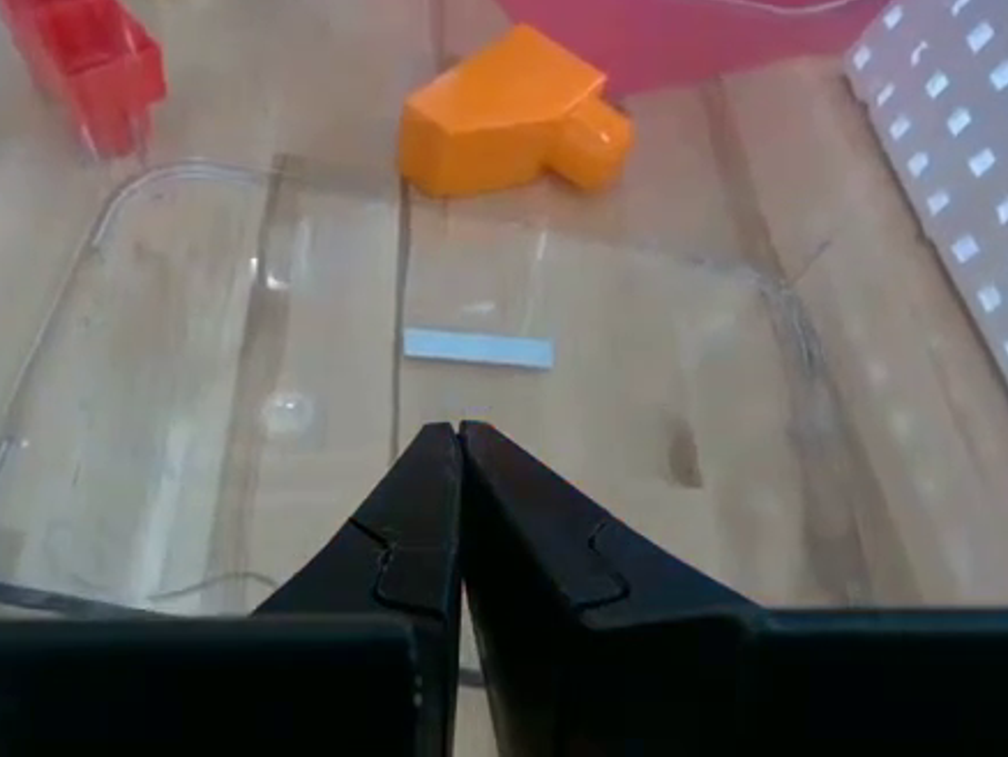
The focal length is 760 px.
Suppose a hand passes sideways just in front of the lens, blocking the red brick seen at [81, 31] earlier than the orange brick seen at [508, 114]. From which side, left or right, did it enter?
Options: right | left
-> left
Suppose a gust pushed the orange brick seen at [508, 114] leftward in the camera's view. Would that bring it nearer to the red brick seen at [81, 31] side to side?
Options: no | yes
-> yes
